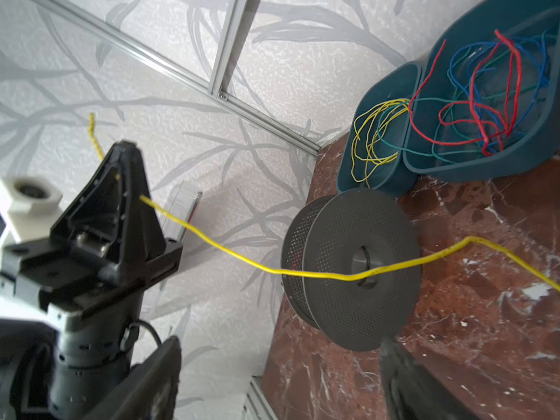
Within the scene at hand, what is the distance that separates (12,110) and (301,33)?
697mm

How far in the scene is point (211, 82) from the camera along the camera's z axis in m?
0.68

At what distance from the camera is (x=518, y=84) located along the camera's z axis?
300 mm

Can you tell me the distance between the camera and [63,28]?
616 millimetres

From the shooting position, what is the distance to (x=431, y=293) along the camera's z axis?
1.092 ft

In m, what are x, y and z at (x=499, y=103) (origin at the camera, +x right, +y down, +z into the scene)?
(0.303, -0.138, 0.332)

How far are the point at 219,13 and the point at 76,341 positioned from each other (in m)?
0.61

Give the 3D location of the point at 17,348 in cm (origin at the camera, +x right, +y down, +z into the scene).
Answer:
(-19.4, 9.6, 17.1)

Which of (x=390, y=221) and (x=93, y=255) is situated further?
(x=390, y=221)

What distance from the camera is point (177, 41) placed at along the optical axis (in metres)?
0.62

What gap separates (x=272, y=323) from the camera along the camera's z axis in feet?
2.47

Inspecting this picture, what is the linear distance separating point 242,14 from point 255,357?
823 millimetres

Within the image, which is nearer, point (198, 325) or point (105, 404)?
point (105, 404)

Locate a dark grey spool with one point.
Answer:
[359, 268]

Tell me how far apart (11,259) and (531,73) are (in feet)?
1.82

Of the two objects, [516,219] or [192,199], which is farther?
[192,199]

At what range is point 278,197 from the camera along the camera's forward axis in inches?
32.11

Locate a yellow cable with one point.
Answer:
[240, 260]

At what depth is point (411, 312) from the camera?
1.114ft
